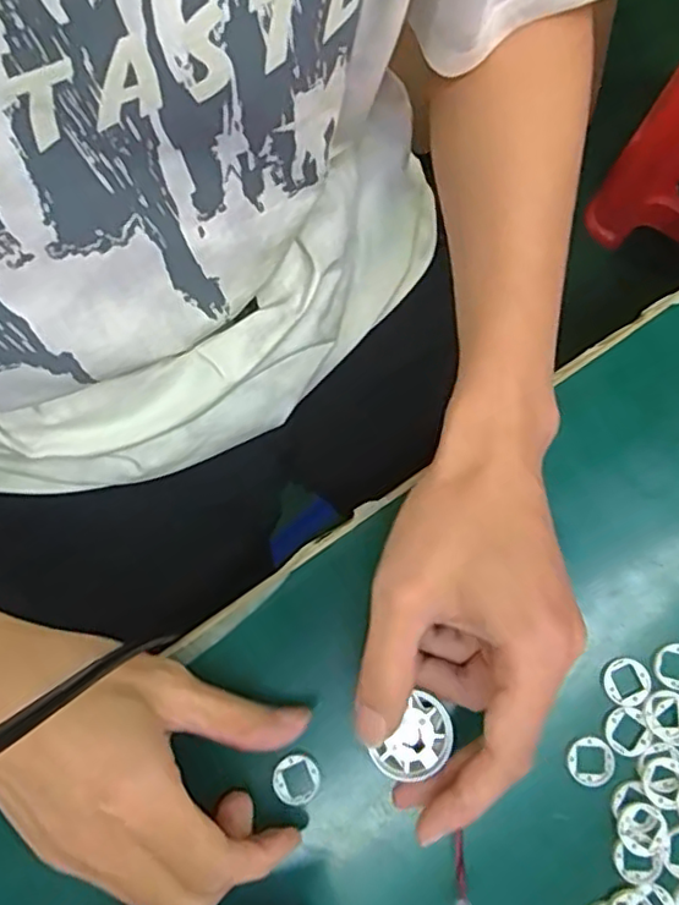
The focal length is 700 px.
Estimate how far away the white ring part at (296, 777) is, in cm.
32.8
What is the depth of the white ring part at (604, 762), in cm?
33.0
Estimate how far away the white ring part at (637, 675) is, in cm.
33.6
